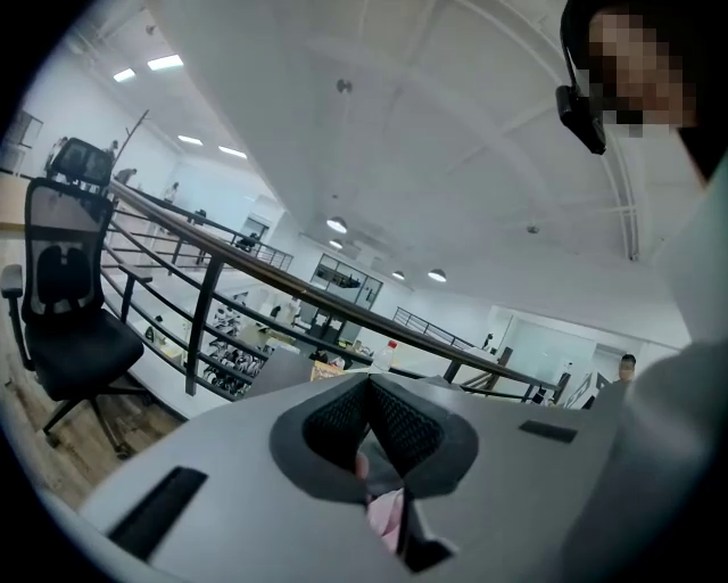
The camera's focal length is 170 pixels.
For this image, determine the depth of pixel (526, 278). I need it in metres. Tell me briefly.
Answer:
About 3.33 m.
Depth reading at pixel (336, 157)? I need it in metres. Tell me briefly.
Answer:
3.20 m.
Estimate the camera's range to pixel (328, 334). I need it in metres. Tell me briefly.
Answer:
8.39 m, roughly.
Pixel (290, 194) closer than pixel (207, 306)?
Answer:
No
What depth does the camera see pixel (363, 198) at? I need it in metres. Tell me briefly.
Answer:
Somewhere near 4.34 m.
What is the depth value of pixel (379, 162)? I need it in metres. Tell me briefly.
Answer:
It's about 3.01 m away.
